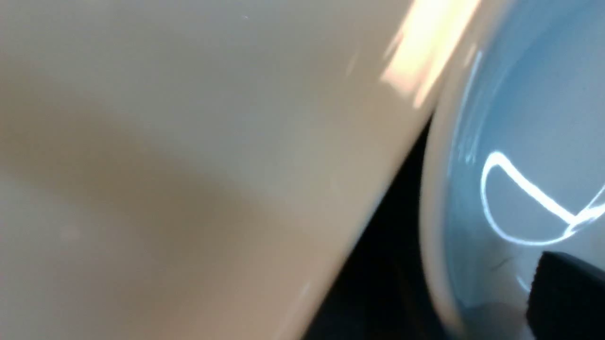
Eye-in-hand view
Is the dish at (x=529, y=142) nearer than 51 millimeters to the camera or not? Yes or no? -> No.
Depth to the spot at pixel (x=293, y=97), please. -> From where the picture was taken, the spot at pixel (x=293, y=97) is about 91 millimeters away.
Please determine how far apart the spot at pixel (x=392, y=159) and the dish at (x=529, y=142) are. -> The actual distance between the spot at pixel (x=392, y=159) and the dish at (x=529, y=142) is close to 45 millimeters.
